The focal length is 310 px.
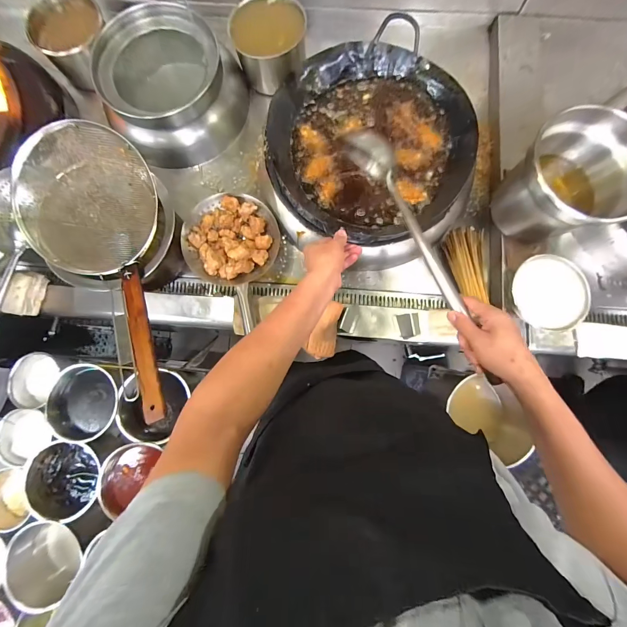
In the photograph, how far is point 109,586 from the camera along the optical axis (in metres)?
0.187

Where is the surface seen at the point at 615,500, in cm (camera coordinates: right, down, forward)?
(32.9, 20.3, 33.7)

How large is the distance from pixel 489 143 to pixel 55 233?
1065 millimetres

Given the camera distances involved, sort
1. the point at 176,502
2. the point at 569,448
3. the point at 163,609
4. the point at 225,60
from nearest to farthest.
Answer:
the point at 163,609 → the point at 176,502 → the point at 569,448 → the point at 225,60

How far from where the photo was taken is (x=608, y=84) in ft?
2.716

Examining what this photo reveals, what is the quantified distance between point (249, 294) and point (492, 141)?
0.753 meters

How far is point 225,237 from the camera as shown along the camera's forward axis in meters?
0.752

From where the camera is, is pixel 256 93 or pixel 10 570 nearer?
pixel 10 570

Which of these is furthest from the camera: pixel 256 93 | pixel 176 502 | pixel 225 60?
pixel 256 93

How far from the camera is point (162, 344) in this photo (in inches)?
56.89

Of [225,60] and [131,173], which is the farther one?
[225,60]

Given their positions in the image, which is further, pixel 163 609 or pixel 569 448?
pixel 569 448

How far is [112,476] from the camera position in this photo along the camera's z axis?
633 mm

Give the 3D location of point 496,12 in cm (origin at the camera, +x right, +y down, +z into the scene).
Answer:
(49.7, -81.7, 81.8)

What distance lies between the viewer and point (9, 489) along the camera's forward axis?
665mm

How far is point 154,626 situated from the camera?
17.2 cm

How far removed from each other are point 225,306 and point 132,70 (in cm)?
61.4

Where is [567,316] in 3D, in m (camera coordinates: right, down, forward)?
(0.535, 0.005, 0.646)

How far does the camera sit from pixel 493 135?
31.72 inches

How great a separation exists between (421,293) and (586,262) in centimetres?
44.6

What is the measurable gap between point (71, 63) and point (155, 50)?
24.3cm

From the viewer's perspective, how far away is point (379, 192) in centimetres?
65.2

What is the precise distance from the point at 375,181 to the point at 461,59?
0.620 m
